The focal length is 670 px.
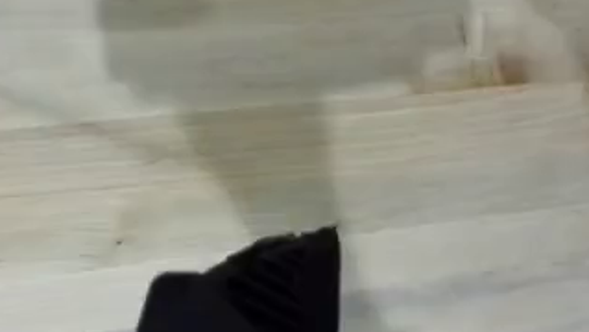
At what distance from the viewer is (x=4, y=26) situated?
13.28 inches

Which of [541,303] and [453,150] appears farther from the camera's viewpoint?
[541,303]

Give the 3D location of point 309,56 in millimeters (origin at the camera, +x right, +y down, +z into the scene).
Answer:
(9, -60, 372)

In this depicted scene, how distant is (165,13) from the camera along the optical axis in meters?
0.35

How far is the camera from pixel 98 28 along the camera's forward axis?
34.5 cm

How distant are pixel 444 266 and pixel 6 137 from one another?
0.28 metres

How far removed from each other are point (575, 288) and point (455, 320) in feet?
0.32

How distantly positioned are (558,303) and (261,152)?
0.874 ft

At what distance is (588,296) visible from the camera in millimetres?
496

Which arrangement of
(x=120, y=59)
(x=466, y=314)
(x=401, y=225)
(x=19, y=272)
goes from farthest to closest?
(x=466, y=314)
(x=401, y=225)
(x=19, y=272)
(x=120, y=59)

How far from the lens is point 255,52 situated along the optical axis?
14.41 inches

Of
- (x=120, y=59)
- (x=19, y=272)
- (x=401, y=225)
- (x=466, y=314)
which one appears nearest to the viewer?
(x=120, y=59)

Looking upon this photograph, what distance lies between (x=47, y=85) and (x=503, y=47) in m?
0.25

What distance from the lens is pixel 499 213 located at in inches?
17.53

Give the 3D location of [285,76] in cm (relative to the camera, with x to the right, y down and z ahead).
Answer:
(-0.5, -4.9, 37.5)

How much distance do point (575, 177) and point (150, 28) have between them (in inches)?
11.45

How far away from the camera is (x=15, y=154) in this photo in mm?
363

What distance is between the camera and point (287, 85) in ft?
1.24

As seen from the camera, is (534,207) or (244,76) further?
(534,207)

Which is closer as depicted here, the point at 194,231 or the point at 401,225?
the point at 194,231

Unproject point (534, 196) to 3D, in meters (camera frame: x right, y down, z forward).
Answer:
(0.163, 0.021, 0.445)

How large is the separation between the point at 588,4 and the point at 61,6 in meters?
0.29

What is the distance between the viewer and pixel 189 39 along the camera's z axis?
0.36 m
